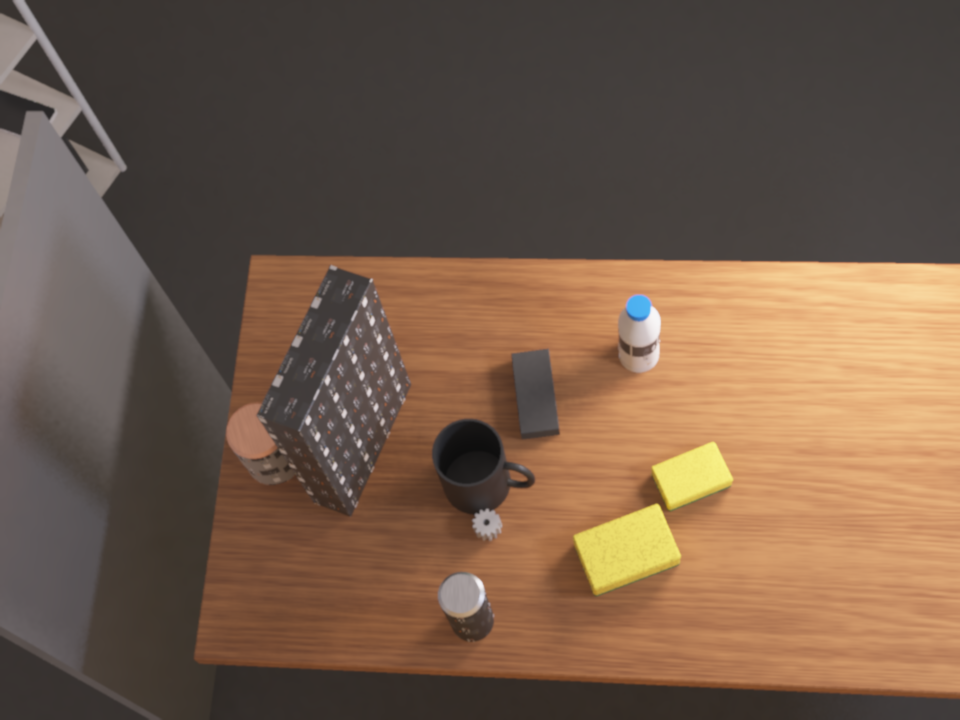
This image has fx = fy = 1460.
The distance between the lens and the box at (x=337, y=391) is 5 ft.
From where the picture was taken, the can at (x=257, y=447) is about 6 ft away.
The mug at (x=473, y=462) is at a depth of 6 ft.
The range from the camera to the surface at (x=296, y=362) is 5 ft.
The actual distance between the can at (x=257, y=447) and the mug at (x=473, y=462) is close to 1 ft.
